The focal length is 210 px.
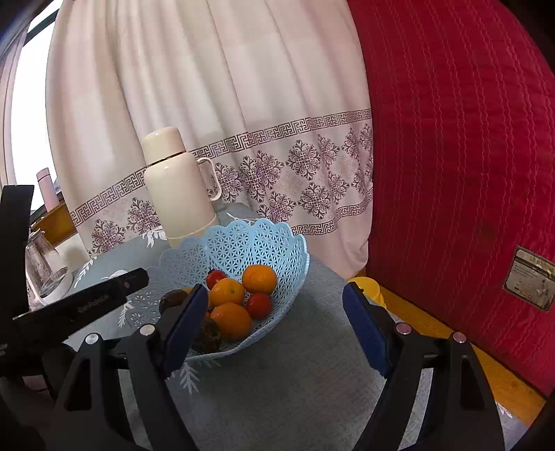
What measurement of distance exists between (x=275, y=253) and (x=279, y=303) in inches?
2.91

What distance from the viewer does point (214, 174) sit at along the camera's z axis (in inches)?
17.61

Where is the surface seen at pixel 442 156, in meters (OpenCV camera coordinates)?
(0.624, -0.271, 0.586)

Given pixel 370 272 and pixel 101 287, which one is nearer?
pixel 101 287

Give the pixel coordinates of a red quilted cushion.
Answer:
(468,156)

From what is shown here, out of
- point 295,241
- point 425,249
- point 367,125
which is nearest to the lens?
point 295,241

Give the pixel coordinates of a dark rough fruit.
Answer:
(208, 337)

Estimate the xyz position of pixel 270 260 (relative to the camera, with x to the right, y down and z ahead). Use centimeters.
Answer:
(-0.6, 4.0, 27.4)

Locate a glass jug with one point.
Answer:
(45,274)

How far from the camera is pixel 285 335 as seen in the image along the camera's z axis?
182 millimetres

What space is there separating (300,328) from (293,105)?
27.47 inches

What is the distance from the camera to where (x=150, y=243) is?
0.48 meters

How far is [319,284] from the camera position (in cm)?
23.3

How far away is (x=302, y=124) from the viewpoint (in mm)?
678

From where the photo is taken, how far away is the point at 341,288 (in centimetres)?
21.9

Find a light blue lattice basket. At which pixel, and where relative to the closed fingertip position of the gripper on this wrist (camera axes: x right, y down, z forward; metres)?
[278, 243], offset (0.002, -0.018, 0.141)

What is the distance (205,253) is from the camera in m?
0.30

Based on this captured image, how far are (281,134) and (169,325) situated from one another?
2.393 ft

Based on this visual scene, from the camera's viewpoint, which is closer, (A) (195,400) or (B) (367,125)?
(A) (195,400)

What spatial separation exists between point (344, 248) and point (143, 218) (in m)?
0.84

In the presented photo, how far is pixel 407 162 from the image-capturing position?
0.75m

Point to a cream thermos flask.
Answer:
[177, 191]
